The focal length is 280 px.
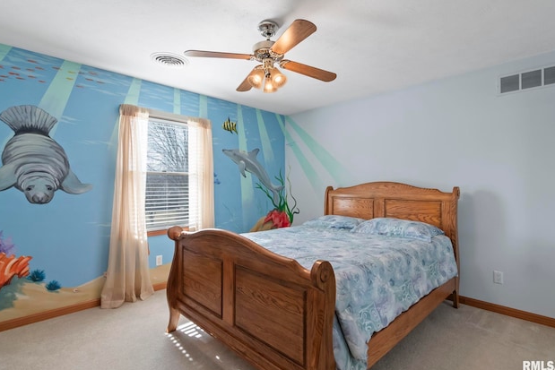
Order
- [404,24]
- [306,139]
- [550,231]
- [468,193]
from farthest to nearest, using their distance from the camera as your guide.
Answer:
[306,139] > [468,193] > [550,231] > [404,24]

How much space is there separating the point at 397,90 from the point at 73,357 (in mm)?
4297

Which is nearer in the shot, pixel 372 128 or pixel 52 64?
pixel 52 64

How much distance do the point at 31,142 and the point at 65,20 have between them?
4.06ft

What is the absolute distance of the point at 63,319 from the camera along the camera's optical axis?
2.73 m

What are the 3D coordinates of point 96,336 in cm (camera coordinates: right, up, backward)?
(-156, -131, -242)

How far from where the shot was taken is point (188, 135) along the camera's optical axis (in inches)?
150

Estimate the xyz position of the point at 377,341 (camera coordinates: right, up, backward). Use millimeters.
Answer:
(606, -955, -1702)

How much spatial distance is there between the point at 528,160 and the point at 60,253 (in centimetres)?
471

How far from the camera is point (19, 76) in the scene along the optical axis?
8.56ft

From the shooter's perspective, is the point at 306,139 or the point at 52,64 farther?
the point at 306,139

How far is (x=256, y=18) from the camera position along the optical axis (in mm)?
2084

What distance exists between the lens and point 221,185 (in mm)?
4141

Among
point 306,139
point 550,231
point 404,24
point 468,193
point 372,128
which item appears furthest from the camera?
point 306,139

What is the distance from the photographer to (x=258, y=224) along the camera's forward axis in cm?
463

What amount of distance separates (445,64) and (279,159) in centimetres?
283

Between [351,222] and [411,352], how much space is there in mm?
1585

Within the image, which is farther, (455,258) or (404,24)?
(455,258)

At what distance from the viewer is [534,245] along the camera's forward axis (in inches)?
106

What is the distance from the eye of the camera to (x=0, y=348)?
7.29 feet

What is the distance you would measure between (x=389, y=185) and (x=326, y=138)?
1299 millimetres

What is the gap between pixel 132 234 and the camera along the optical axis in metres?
3.18

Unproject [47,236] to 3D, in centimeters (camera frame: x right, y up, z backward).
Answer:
(-224, -50, -273)
